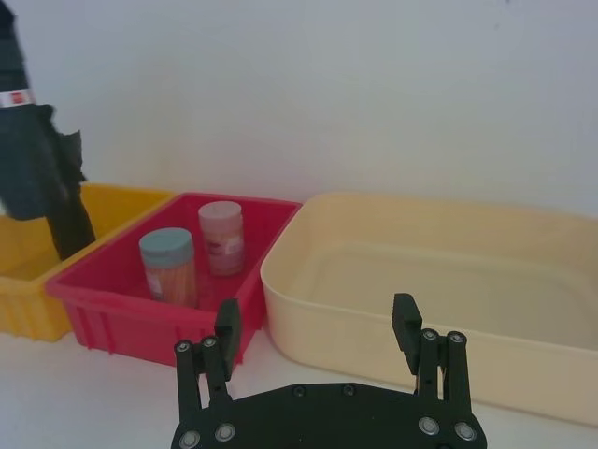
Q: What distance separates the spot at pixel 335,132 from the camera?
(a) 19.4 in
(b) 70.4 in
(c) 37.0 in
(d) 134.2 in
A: (a) 19.4 in
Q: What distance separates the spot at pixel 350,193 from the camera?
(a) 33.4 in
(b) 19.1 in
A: (b) 19.1 in
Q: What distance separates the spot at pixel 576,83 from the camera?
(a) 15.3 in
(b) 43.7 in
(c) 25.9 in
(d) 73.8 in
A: (a) 15.3 in
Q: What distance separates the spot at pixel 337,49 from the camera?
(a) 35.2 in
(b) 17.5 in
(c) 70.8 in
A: (b) 17.5 in
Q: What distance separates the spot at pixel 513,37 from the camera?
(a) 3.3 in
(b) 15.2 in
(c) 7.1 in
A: (b) 15.2 in
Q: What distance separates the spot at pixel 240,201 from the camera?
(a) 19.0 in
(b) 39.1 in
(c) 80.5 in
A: (a) 19.0 in
